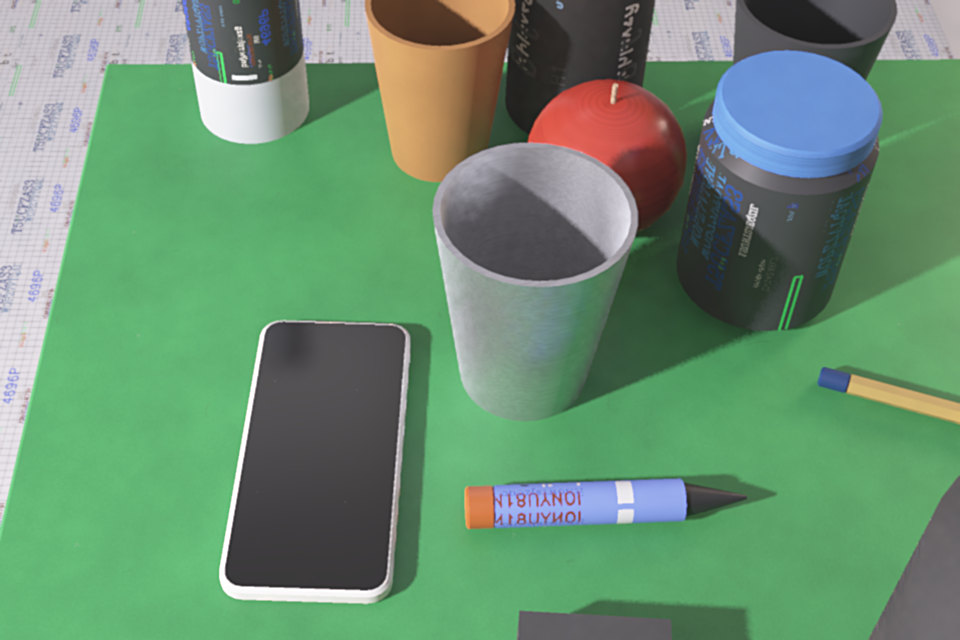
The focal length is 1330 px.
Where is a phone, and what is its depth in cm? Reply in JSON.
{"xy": [320, 465], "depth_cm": 57.4}
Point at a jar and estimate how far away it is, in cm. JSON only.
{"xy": [777, 189], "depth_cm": 56.7}
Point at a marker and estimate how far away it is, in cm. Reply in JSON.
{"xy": [590, 503], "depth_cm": 55.4}
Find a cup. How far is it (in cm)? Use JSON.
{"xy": [438, 80], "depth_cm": 64.2}
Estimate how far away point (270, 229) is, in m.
0.678
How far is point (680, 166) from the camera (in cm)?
64.5
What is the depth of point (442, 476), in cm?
58.1
